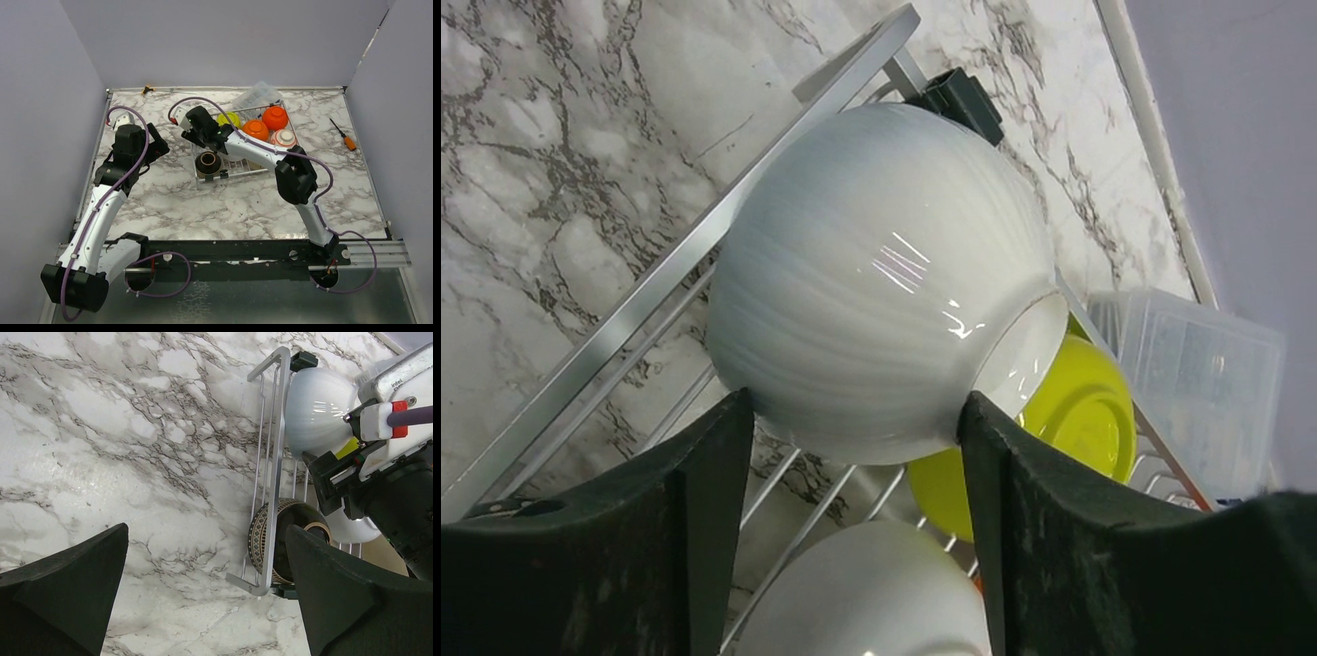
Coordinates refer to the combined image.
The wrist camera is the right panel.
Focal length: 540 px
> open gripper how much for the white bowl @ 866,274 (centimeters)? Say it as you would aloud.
ten centimetres
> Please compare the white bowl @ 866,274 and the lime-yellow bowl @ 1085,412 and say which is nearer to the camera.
the white bowl
